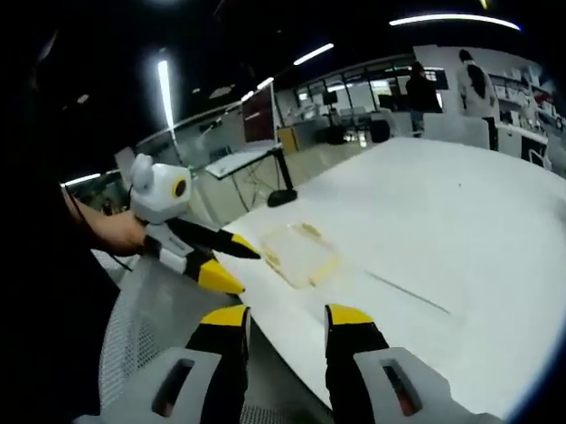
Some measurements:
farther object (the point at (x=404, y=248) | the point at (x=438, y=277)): point at (x=404, y=248)
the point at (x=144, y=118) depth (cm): 346
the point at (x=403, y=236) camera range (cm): 31
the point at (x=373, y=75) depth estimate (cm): 371
